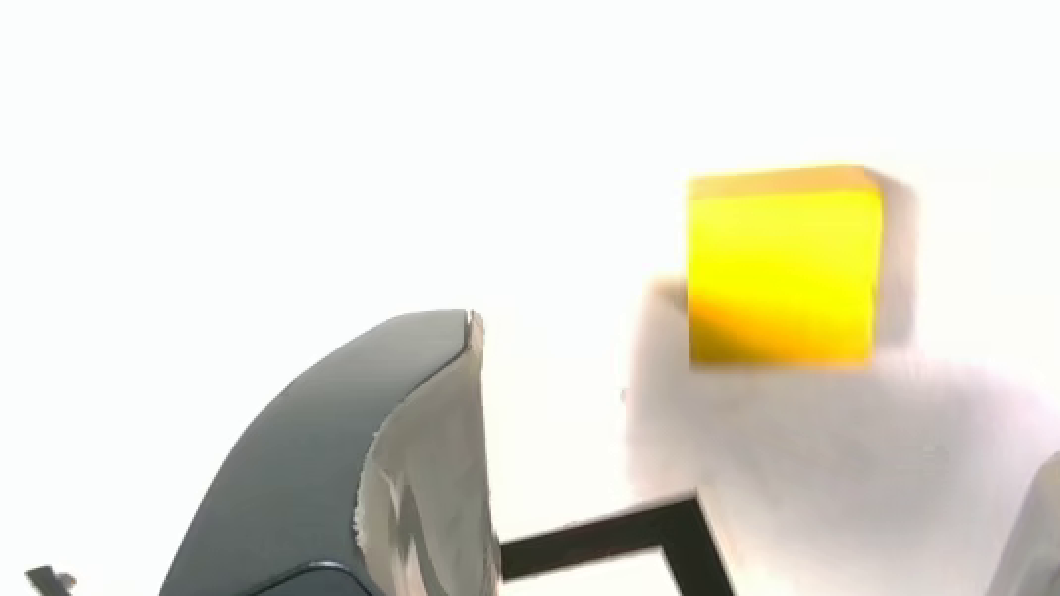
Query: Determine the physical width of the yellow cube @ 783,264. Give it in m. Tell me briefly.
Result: A gripper closing on the yellow cube @ 783,264 needs an opening of about 0.044m.
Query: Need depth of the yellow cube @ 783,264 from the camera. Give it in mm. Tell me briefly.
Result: From the lens, the yellow cube @ 783,264 is about 183mm away.
